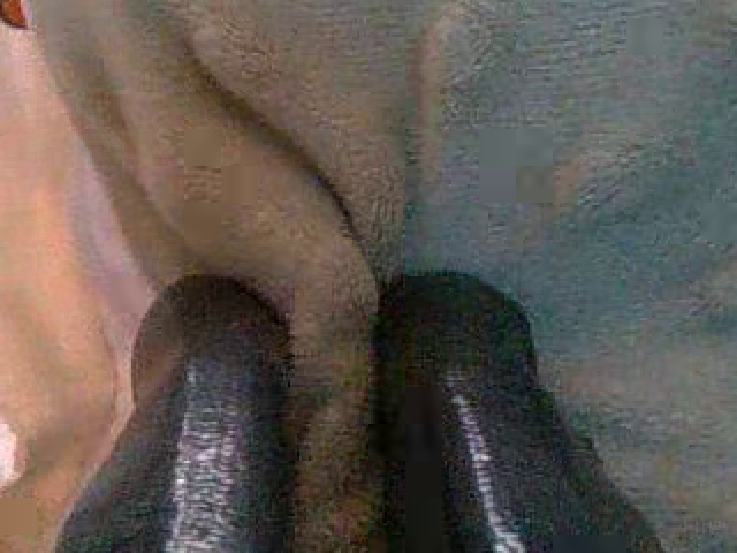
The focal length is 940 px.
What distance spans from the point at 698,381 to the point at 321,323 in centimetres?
3.7

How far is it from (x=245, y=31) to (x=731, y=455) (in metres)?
0.060

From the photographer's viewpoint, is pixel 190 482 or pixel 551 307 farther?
pixel 551 307

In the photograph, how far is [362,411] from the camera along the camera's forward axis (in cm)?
8.6

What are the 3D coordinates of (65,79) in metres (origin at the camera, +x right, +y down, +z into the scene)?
(-0.031, -0.020, 0.095)

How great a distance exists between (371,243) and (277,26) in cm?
2.2

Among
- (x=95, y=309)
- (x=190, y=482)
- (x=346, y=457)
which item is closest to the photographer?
(x=190, y=482)

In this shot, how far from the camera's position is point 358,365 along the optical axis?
8.7cm

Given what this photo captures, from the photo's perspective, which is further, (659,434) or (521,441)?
(659,434)

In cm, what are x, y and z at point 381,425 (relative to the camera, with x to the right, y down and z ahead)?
(0.1, 1.3, 8.5)

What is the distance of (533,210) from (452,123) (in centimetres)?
1.1

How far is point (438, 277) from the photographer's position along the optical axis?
0.091m

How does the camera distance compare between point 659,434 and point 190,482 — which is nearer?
point 190,482

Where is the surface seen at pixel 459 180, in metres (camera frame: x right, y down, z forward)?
(0.008, -0.009, 0.089)

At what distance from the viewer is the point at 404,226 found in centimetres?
9.1

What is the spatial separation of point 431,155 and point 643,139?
1.8cm

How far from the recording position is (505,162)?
0.088 m

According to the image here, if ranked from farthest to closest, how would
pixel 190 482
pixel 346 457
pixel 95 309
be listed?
pixel 95 309 → pixel 346 457 → pixel 190 482

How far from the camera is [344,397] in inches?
3.35

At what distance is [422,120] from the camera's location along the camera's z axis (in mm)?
87

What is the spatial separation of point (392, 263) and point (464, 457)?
0.090 feet

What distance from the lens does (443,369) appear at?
0.079 meters

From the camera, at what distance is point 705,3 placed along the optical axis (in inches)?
3.11
